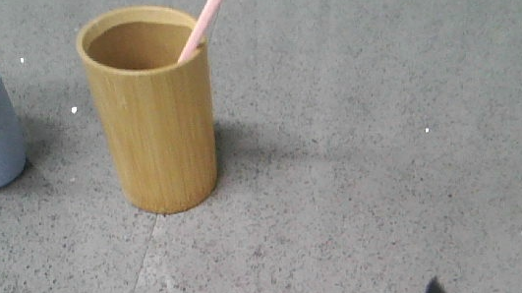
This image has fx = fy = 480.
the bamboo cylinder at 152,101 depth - 30.5 centimeters
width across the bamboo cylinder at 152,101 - 7.8 centimeters
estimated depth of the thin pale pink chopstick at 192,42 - 30.4 centimeters
